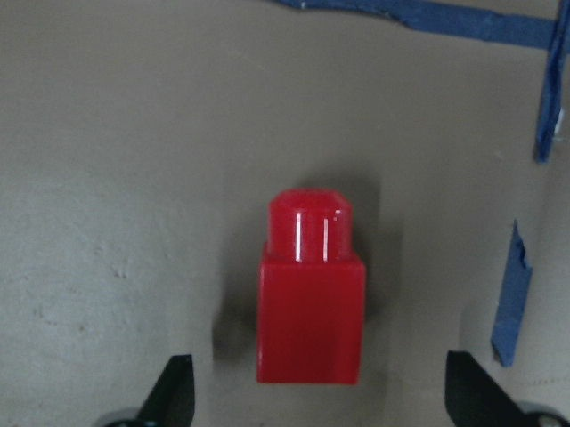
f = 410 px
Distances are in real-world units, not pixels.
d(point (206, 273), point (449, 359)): 9.0 cm
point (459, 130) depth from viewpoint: 14.6 cm
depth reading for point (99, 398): 15.9 cm
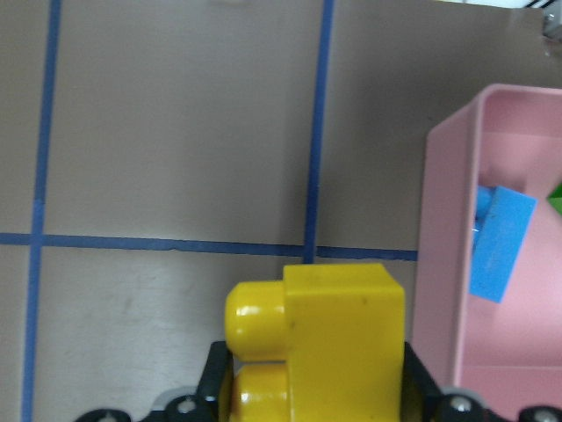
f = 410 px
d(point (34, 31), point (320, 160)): 27.7 cm
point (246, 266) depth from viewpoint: 37.1 cm
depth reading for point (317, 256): 37.4 cm
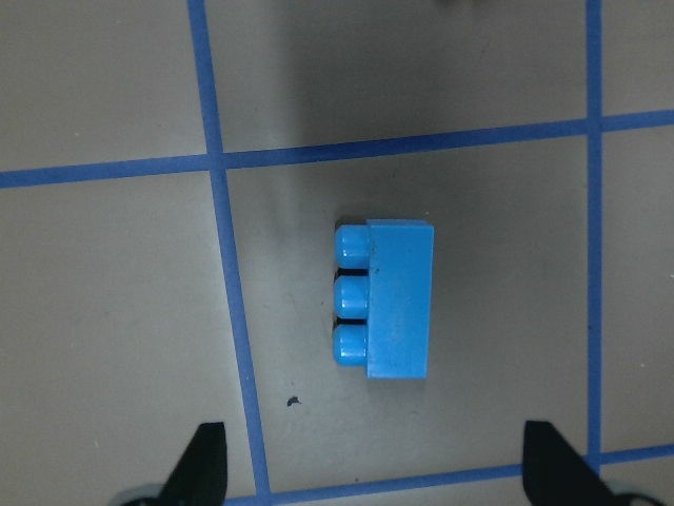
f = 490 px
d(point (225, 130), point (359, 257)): 11.2 cm
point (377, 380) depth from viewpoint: 33.6 cm
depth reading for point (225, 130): 29.7 cm
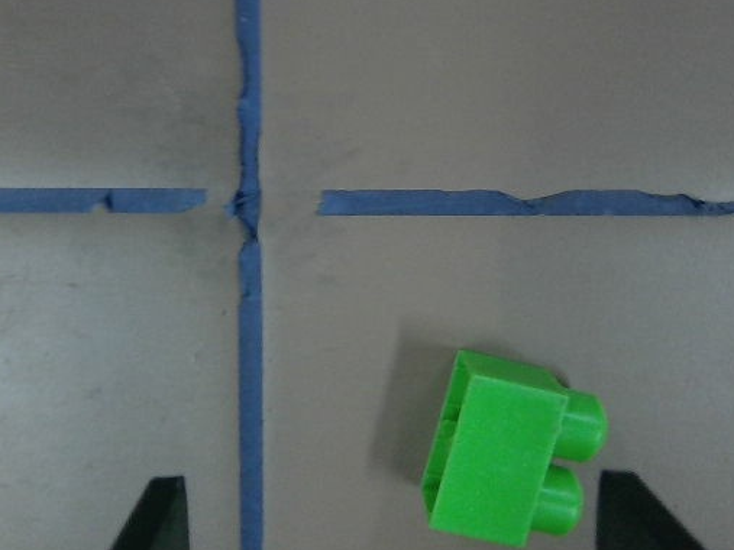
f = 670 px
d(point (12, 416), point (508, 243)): 22.2 cm
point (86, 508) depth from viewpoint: 29.4 cm
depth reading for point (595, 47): 26.2 cm
